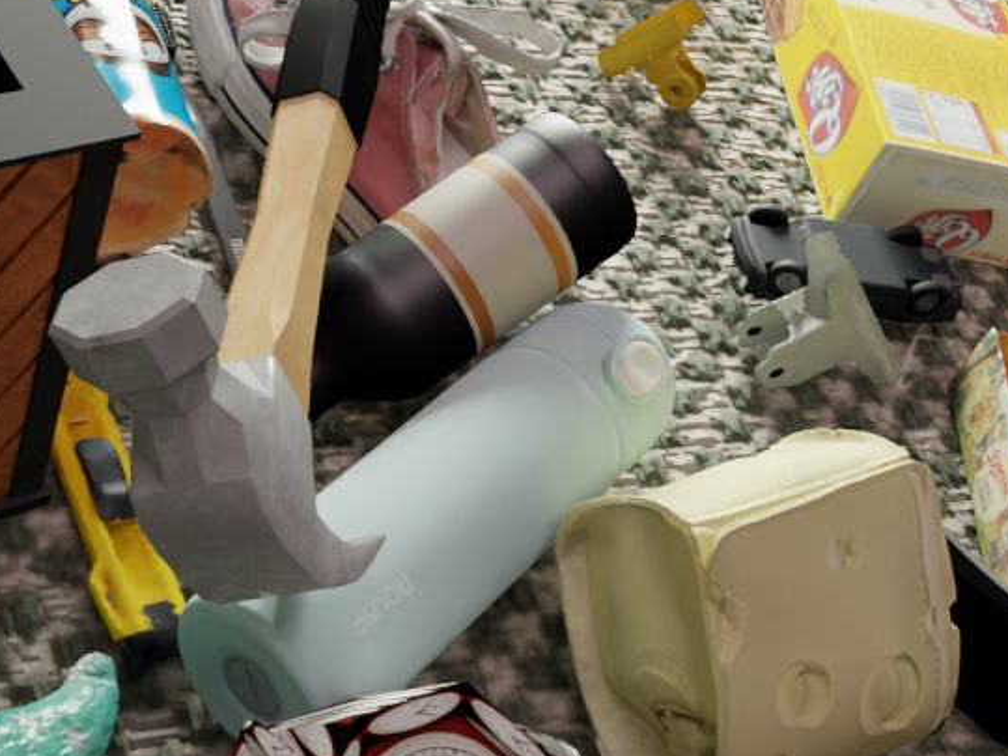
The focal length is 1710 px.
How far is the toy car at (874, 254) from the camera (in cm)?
75.9
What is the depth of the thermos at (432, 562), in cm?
58.0
